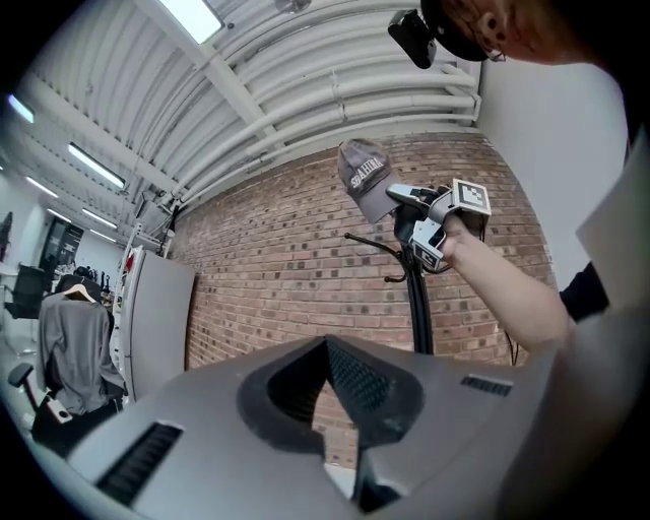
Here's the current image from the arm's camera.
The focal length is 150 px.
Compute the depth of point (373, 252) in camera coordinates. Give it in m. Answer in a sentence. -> Judging by eye, point (373, 252) is 0.776 meters from the camera.
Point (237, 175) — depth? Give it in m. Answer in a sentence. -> The distance from the camera to point (237, 175) is 1.479 meters.
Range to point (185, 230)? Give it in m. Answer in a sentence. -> Point (185, 230) sits 1.805 meters from the camera.
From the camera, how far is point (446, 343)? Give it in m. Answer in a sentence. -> Judging by eye, point (446, 343) is 0.526 meters from the camera.
